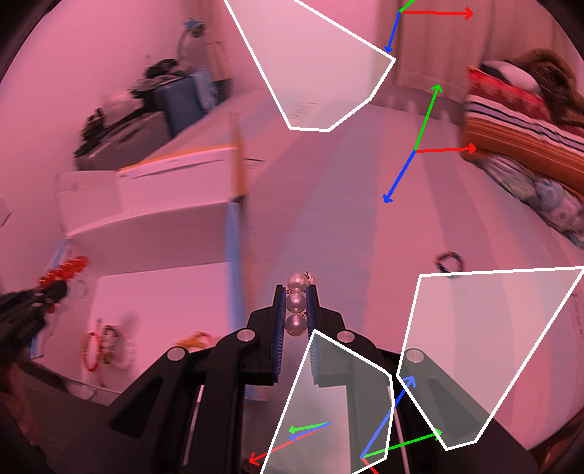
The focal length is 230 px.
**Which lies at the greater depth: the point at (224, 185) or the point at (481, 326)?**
The point at (224, 185)

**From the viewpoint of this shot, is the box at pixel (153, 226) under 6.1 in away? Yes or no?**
No

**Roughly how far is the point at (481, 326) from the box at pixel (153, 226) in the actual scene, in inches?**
About 21.1 in

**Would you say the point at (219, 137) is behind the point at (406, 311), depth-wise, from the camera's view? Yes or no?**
Yes

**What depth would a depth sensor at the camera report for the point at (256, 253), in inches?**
About 14.5 in

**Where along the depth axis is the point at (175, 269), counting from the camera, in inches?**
About 13.5 in

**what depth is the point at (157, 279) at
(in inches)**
About 12.9 in

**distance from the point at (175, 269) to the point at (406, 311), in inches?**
About 14.9 in

